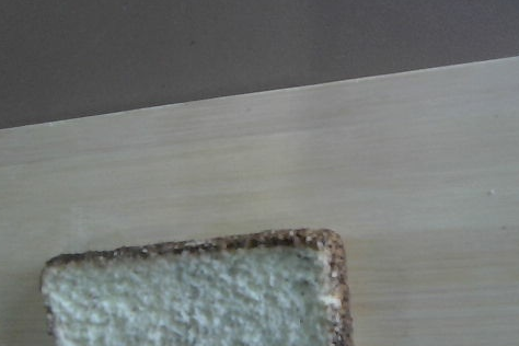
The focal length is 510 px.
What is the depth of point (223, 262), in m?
0.175
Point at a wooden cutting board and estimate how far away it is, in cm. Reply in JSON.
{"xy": [496, 194], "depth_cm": 16.8}
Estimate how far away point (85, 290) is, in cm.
18.7
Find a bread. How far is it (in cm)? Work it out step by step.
Pixel: (189, 332)
Edges: (56, 341), (350, 325)
Size in the image = sqrt((350 - 56)**2 + (341 - 325)**2) = 294 px
Physical size ~ 11.0 cm
Depth = focal length * physical size / size in the image = 510 * 11.0 / 294 = 19.1 cm
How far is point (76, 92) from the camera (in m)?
0.217
